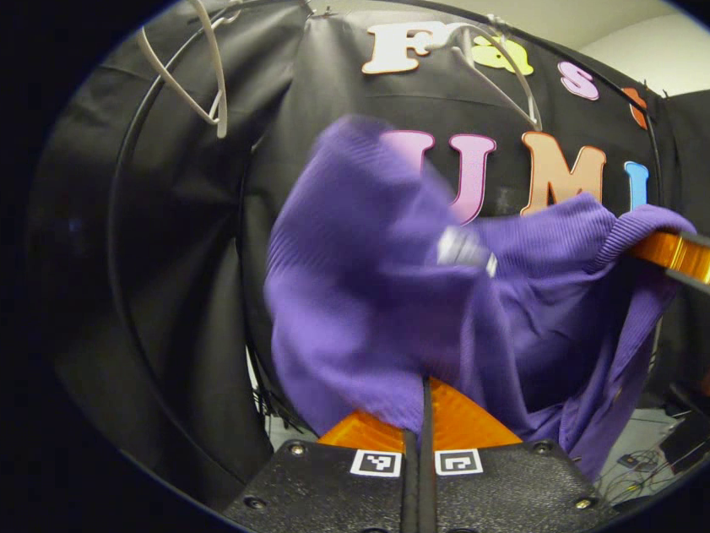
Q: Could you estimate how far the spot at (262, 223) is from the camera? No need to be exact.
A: About 25 inches
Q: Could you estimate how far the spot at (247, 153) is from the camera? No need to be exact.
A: About 23 inches
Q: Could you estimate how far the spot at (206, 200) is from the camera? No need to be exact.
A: About 20 inches
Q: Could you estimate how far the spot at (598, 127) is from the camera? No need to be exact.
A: About 19 inches
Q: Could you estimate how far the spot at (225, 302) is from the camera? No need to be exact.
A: About 23 inches
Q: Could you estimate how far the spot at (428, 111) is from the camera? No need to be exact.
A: About 22 inches
